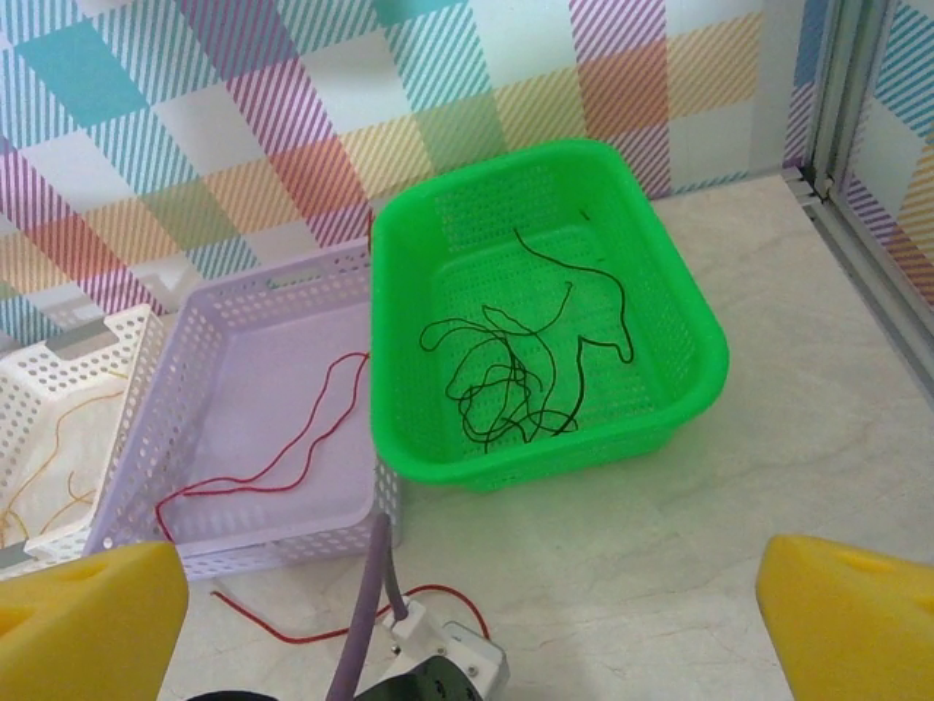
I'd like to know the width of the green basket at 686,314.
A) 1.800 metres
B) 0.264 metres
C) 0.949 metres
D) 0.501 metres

B

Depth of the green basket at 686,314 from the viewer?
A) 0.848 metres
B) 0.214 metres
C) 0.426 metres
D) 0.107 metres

C

